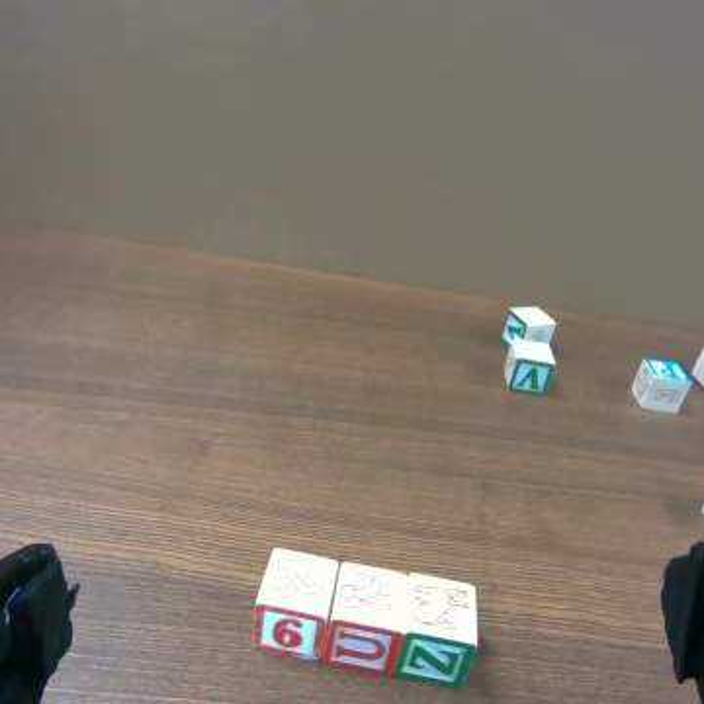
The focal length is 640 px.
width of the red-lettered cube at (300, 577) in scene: 3.0 cm
